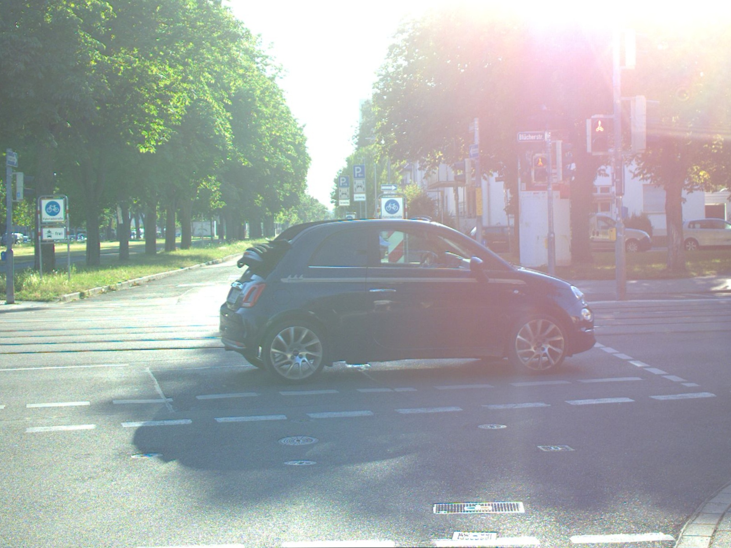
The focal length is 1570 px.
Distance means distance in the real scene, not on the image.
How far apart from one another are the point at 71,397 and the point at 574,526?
6837 millimetres

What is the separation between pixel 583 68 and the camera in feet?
122

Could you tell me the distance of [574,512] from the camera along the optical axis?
27.5 feet

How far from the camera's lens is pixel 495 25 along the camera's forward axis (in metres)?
43.6

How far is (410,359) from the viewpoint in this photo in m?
14.3

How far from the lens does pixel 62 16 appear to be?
3783cm

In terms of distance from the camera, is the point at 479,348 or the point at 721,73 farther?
the point at 721,73

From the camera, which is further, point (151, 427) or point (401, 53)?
point (401, 53)

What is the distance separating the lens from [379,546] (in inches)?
297

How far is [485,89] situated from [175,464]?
35020 millimetres

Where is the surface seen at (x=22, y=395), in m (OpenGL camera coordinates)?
(-3.01, -1.06, -13.79)

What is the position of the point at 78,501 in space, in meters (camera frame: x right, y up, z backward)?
(-1.60, -1.26, -8.75)

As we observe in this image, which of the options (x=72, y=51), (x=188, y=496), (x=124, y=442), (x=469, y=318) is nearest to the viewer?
(x=188, y=496)

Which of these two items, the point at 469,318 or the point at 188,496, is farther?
the point at 469,318

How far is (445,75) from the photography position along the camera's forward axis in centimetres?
4640

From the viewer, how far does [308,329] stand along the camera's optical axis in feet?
46.0

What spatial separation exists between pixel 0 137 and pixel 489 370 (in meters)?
29.2

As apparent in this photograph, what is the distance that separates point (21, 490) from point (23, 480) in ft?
0.78

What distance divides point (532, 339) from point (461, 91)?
3174 cm

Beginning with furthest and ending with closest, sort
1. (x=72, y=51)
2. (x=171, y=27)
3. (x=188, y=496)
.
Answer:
1. (x=171, y=27)
2. (x=72, y=51)
3. (x=188, y=496)

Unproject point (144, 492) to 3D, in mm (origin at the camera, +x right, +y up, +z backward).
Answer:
(-1299, -1272, -9212)

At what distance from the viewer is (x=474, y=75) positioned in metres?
45.4

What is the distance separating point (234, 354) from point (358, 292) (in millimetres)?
1271
